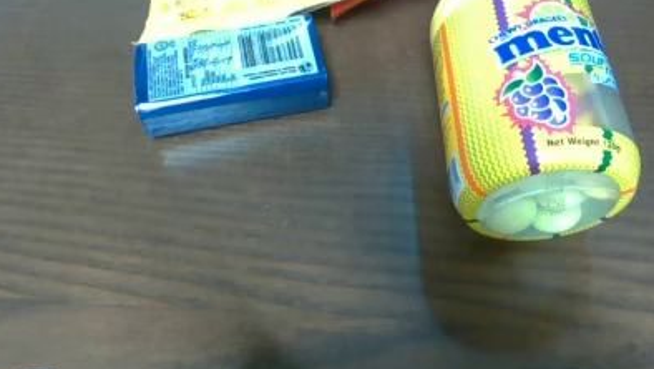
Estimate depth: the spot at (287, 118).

Approx. 9.1 inches.

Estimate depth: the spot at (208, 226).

Approx. 8.1 inches.

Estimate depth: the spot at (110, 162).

Approx. 8.8 inches.

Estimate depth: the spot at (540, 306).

Approx. 7.3 inches.

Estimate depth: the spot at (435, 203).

Approx. 8.2 inches.

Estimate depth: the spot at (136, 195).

Approx. 8.4 inches.

